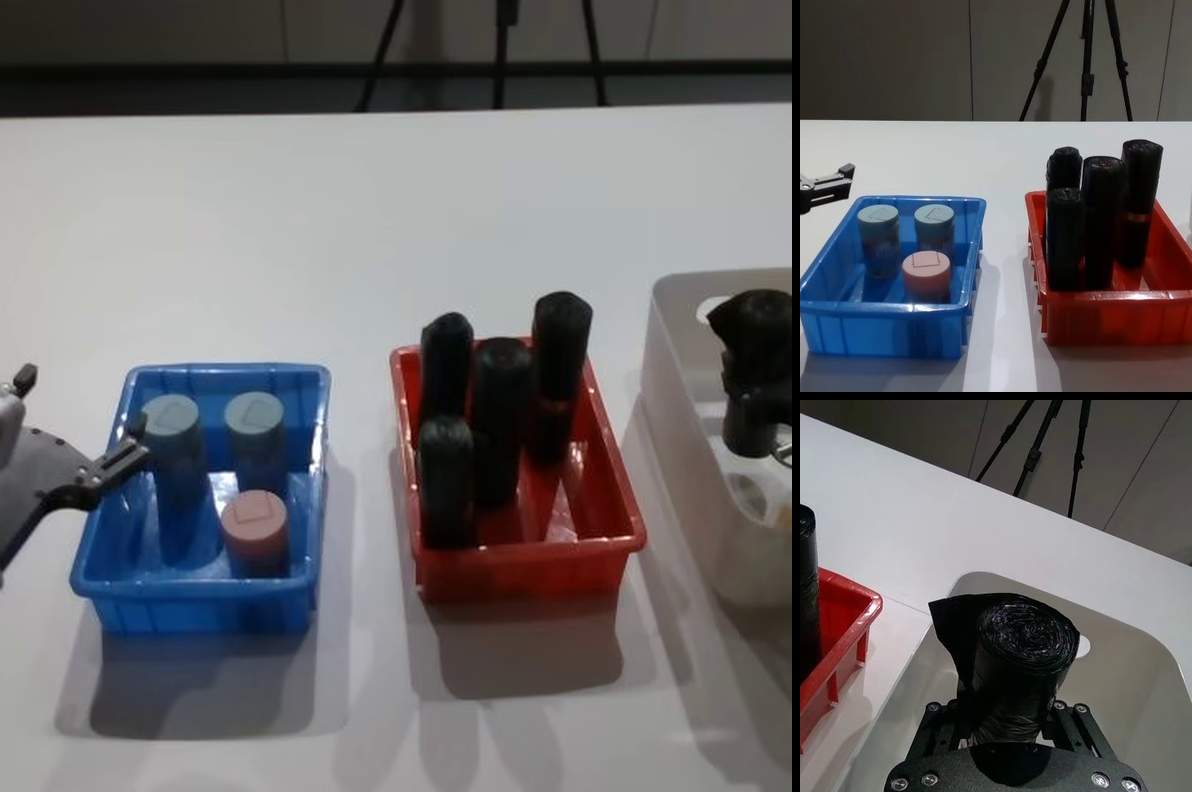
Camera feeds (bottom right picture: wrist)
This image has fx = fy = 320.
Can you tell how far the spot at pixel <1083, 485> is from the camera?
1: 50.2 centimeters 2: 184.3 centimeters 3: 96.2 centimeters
2
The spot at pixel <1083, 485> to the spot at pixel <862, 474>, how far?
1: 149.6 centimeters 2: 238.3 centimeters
1
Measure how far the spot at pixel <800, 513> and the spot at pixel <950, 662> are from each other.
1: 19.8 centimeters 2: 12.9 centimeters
1
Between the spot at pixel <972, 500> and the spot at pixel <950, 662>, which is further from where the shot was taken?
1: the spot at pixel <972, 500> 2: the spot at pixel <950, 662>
1
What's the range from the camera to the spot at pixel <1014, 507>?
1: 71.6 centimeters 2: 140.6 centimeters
1
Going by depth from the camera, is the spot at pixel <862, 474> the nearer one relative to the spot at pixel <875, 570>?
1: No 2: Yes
1
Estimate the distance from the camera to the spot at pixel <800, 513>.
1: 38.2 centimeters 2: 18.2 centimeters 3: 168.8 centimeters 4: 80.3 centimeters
2
